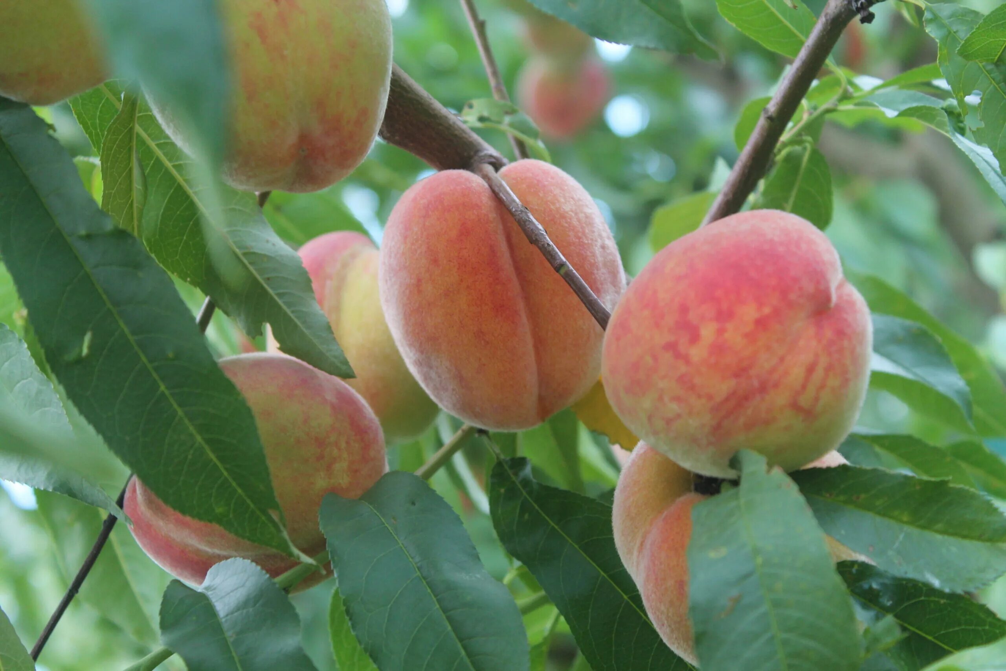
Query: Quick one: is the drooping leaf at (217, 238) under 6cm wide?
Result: Yes
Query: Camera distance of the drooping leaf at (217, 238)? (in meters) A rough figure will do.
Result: 0.41m.
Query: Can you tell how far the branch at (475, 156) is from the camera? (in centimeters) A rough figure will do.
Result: The depth is 44cm.
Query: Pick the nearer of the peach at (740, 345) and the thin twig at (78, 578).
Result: The peach is nearer the lens.
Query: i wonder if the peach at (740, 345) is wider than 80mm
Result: No
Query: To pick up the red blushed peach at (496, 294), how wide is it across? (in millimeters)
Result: roughly 67mm
